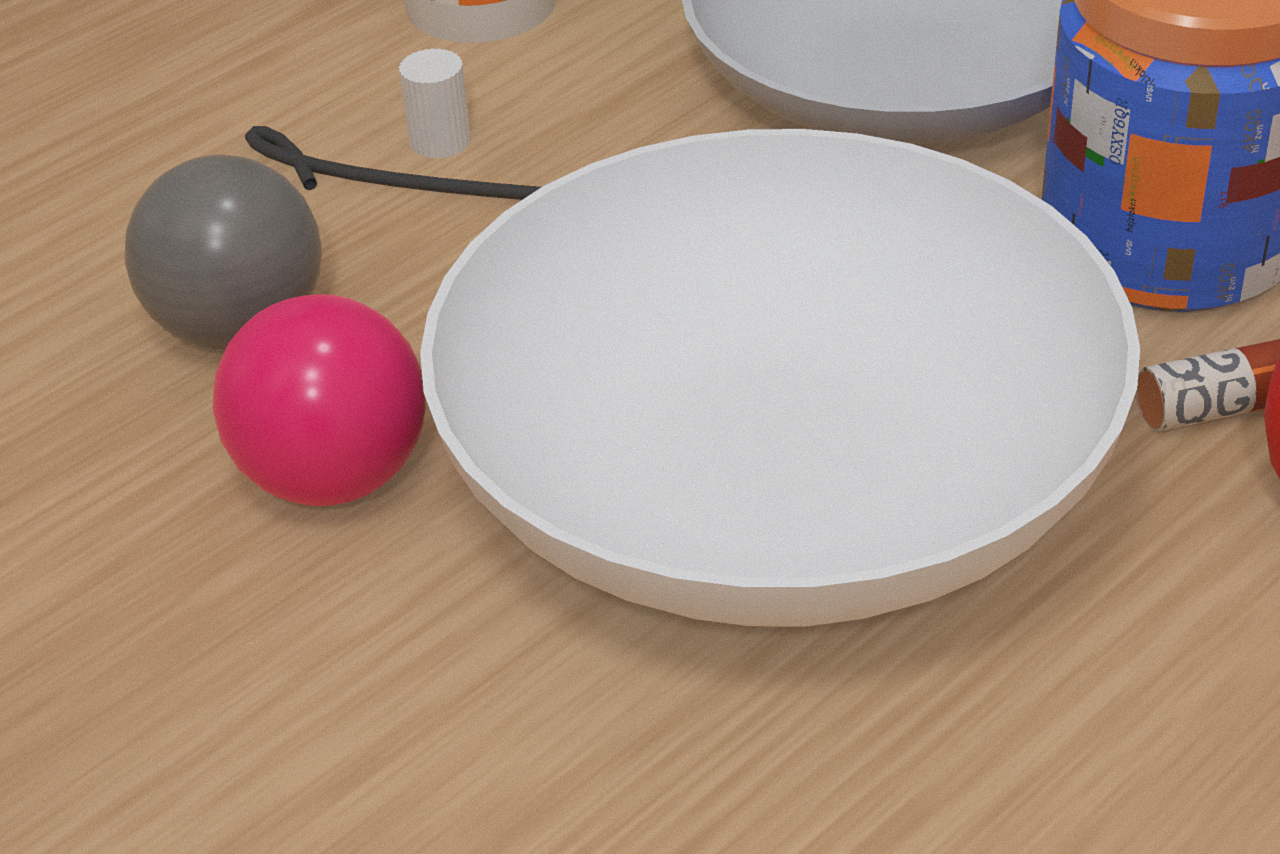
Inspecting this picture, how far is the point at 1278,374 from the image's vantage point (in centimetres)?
54.9

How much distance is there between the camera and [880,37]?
0.750m

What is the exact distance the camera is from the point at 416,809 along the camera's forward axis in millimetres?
512

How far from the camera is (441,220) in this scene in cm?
68.8

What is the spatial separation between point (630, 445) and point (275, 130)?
7.93 inches

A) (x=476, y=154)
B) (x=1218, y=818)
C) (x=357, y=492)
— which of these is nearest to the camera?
(x=1218, y=818)

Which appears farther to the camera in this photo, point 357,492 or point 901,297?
point 901,297

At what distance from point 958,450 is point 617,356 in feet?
0.333

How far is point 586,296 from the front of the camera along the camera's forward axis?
2.045 ft

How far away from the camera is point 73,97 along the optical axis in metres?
0.752

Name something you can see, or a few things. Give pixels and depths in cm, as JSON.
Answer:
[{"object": "ball", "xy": [219, 247], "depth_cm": 60.5}]

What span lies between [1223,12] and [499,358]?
8.47 inches

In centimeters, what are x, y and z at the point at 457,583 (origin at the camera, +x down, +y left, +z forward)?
(4.1, 4.8, 56.8)

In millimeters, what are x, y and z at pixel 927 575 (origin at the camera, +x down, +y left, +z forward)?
(34, -66, 500)

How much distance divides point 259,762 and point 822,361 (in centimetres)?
20.1

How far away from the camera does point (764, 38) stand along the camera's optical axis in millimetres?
745

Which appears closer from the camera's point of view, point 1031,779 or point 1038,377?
point 1031,779

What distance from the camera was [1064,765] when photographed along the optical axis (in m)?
0.514
